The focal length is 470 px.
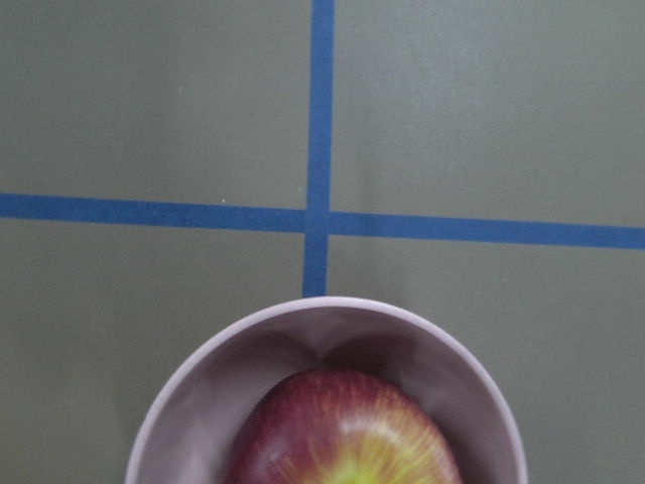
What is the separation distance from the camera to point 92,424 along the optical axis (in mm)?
194

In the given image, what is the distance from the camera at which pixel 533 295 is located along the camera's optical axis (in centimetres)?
21.4

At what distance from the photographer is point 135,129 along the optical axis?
204 mm

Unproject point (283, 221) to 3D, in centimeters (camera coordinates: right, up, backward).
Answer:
(-1.7, 1.0, -20.7)

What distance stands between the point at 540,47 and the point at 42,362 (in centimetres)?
26.4

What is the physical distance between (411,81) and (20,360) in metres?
0.209

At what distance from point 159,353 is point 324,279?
7.7 cm

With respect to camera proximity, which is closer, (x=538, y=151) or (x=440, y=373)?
(x=440, y=373)

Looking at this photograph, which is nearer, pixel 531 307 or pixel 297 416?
pixel 297 416

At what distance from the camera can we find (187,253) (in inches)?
7.96

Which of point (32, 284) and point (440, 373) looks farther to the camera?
point (32, 284)

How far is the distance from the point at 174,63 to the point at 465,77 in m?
0.133

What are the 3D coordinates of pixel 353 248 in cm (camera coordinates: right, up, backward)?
(1.4, -0.2, -20.9)

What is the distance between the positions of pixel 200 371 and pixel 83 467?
8.0 centimetres

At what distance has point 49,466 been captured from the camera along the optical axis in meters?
0.191

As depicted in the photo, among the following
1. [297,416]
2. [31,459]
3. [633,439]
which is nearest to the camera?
[297,416]

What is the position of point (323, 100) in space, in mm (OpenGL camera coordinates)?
(0, 65, -212)

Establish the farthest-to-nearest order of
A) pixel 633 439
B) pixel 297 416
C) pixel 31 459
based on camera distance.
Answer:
pixel 633 439 → pixel 31 459 → pixel 297 416

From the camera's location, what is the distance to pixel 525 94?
22.0cm

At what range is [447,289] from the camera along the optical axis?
0.211 m

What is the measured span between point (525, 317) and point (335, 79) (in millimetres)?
139

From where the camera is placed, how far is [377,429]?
6.07 inches

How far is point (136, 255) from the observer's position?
0.657 feet
